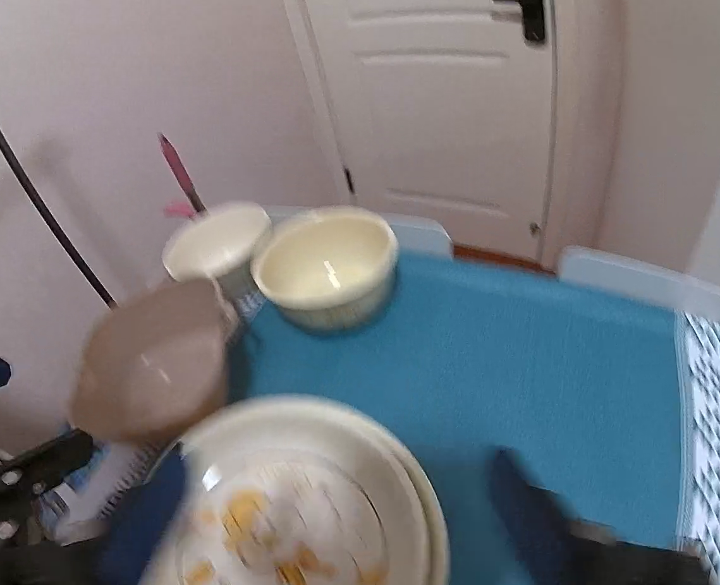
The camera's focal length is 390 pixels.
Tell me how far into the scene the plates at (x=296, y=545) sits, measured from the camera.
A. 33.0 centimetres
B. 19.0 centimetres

B.

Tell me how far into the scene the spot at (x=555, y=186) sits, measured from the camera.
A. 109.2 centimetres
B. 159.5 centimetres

A.

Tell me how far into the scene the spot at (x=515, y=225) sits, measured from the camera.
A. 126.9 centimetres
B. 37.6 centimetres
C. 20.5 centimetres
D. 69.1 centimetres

A.

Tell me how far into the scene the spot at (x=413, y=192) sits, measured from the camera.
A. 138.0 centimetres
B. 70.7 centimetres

A.

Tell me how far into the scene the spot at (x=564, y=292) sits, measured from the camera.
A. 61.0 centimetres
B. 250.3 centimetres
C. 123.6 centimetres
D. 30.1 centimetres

D.

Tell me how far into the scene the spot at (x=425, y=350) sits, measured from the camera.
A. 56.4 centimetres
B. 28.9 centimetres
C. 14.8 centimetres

B.

